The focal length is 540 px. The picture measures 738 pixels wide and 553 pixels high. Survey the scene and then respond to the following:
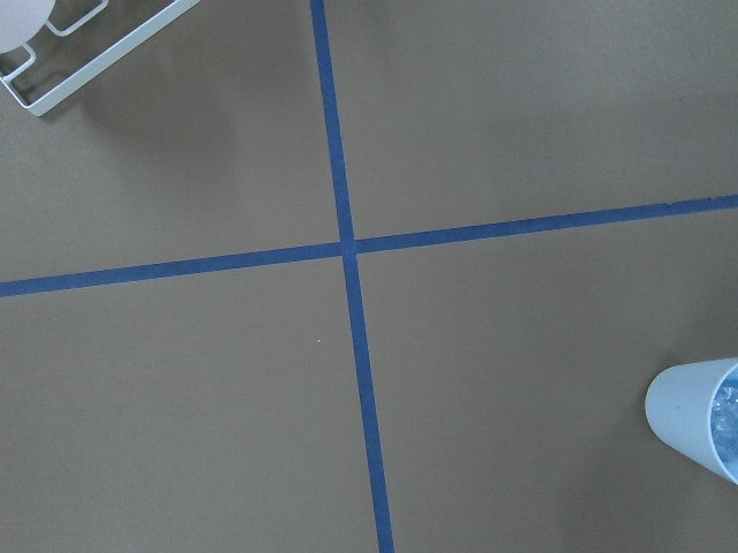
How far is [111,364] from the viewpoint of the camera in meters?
0.364

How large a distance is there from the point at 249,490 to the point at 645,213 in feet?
1.110

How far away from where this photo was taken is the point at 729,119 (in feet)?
1.298

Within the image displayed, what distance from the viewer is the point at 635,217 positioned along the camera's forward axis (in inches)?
15.20

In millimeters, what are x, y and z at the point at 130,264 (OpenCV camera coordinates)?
(-165, -10, 371)

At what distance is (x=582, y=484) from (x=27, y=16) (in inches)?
17.46

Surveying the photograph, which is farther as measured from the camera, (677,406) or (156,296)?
(156,296)

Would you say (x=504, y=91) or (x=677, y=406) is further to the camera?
(x=504, y=91)

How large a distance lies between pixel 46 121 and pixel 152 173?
84mm

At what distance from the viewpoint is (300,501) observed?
1.184ft

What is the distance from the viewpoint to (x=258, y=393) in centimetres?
36.6

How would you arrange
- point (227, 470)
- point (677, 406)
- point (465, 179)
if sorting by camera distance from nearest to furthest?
1. point (677, 406)
2. point (227, 470)
3. point (465, 179)

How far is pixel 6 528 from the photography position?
35.3 cm

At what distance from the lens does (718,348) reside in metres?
0.379

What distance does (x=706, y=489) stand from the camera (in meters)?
0.370

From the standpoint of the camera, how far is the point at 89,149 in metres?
0.377

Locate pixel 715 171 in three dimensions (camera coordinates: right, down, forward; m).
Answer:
(0.253, -0.080, 0.392)

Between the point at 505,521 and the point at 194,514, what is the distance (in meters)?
0.210

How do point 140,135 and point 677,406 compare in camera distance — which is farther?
point 140,135

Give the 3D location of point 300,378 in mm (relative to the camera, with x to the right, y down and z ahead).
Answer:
(-47, 68, 368)

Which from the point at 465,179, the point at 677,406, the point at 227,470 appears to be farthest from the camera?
the point at 465,179

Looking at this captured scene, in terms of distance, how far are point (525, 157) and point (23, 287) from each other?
14.27 inches
